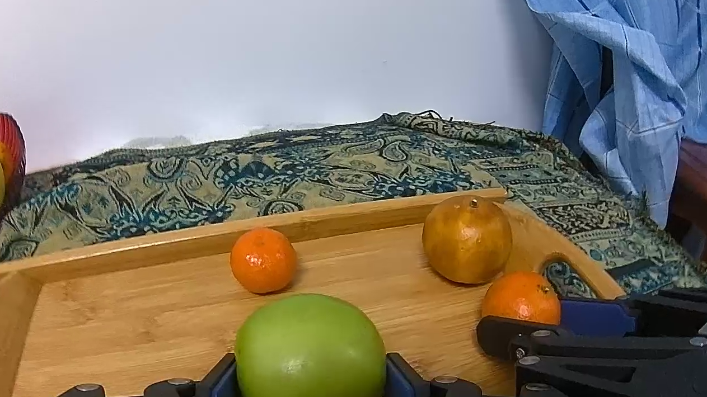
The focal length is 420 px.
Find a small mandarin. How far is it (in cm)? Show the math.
Location: (263, 259)
Edges: (229, 261), (297, 261)
Span in pixels = 297 − 229 = 68 px
Actual span ≈ 3.7 cm
Depth = focal length × actual span ÷ span in pixels = 420 × 3.7 ÷ 68 = 22.9 cm
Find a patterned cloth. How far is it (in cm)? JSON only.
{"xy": [317, 165], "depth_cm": 39.0}
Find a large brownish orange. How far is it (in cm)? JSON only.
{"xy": [467, 240], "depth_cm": 21.3}
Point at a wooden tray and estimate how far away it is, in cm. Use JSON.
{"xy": [104, 311], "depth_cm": 22.3}
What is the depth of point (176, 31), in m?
0.455
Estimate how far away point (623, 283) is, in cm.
24.6
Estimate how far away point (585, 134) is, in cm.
50.0
